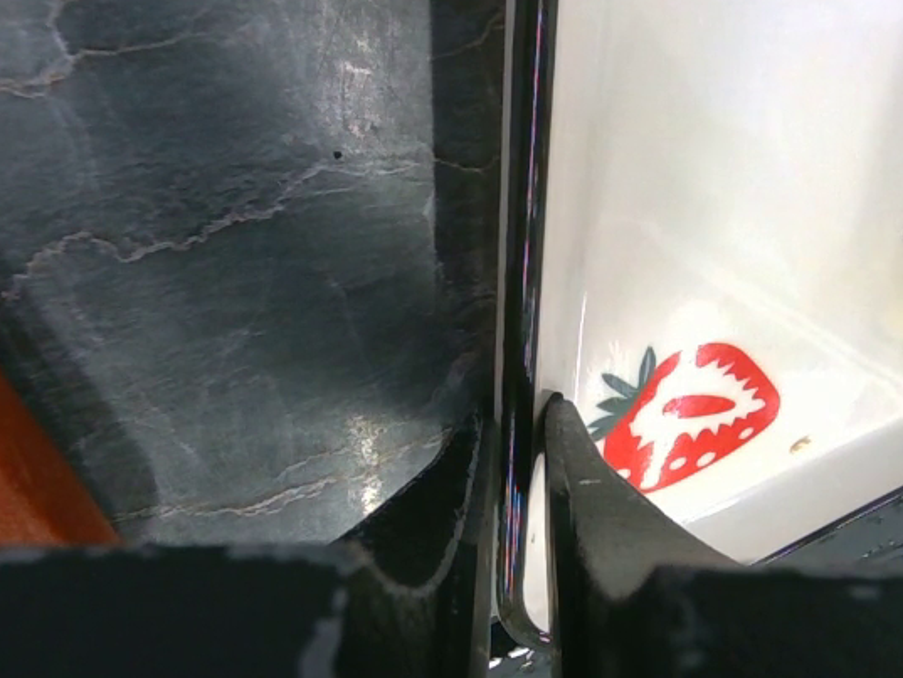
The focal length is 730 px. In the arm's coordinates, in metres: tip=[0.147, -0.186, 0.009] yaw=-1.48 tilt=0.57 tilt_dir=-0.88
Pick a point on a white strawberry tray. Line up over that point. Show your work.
White strawberry tray: at (853, 88)
Where the gripper would land: (521, 417)
Gap right in the picture ~ 0.079 m
Gap up in the picture ~ 0.057 m
Picture right, in the arm's axes = (cos(yaw), sin(yaw)) = (cos(-1.48), sin(-1.48)) = (0.091, -0.996)
Picture up, in the arm's axes = (-sin(yaw), cos(yaw)) = (0.996, 0.091)
Move = gap right * picture right + gap up * picture up = 0.079 * (0.091, -0.996) + 0.057 * (0.996, 0.091) = (0.064, -0.073) m
Goal = tip + move = (0.147, -0.186) + (0.064, -0.073) = (0.211, -0.259) m
Distance to move = sqrt(0.064**2 + (-0.073)**2) = 0.097 m
Lined up before moving (within 0.02 m)? 0.097 >= 0.02, so no
